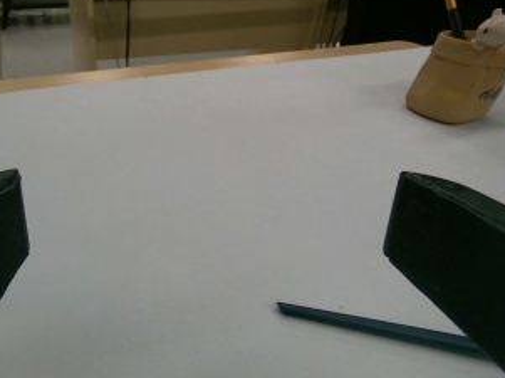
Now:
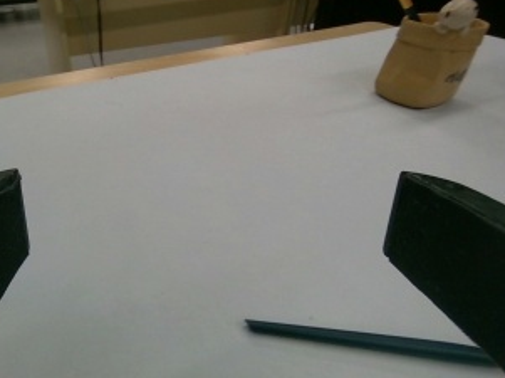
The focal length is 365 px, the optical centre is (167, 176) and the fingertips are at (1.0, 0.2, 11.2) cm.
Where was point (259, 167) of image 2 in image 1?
[288, 168]
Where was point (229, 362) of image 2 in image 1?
[261, 340]
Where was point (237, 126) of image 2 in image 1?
[267, 129]
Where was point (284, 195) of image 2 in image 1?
[313, 196]
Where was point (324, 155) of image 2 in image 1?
[354, 161]
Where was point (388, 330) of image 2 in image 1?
[414, 321]
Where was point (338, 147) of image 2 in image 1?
[367, 154]
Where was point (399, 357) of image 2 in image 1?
[424, 348]
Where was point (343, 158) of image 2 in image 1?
[372, 165]
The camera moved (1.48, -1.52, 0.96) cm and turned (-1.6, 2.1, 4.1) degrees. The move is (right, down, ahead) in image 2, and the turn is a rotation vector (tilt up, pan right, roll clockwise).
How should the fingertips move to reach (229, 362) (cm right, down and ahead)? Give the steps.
Match in image 1: (261, 340)
Lens distortion: small
With the camera's turn undone = (261, 340) rotated by (1.6, -2.1, -4.1) degrees = (257, 320)
Disparity in y = 320 − 362 = -42 px
Pixels from centre = 320 − 176 = 144 px
Depth = (focal length × move down − pixels from centre × move ahead) / disparity = (365 × (-1.52) − 144 × 0.96) / (-42) = (-554.8 − 138.24) / (-42) = -693.04 / (-42) = 16.5 cm
Right of the camera = (x − centre x) × depth / focal length = (229 − 167) × 16.5 / 365 = 2.8 cm
Down from the camera = (y − centre y) × depth / focal length = (362 − 176) × 16.5 / 365 = 8.4 cm
From the fingertips = (right, down, depth) − fingertips = (2.8, 8.4, 16.5) − (1.0, 0.2, 11.2) = (1.8, 8.2, 5.3) cm
Between the fingers? no
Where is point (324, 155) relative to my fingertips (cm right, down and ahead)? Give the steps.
Match in image 1: (354, 161)
Lens distortion: small
With the camera's turn undone = (354, 161) rotated by (1.6, -2.1, -4.1) degrees = (336, 138)
Disparity in y = 138 − 155 = -17 px
Pixels from centre = 138 − 176 = -38 px
Depth = (focal length × move down − pixels from centre × move ahead) / disparity = (365 × (-1.52) − (-38) × 0.96) / (-17) = (-554.8 − (-36.48)) / (-17) = -518.32 / (-17) = 30.5 cm
Right of the camera = (x − centre x) × depth / focal length = (324 − 167) × 30.5 / 365 = 13.1 cm
Down from the camera = (y − centre y) × depth / focal length = (155 − 176) × 30.5 / 365 = -1.8 cm
From the fingertips = (right, down, depth) − fingertips = (13.1, -1.8, 30.5) − (1.0, 0.2, 11.2) = (12.1, -2.0, 19.3) cm
Between the fingers? no
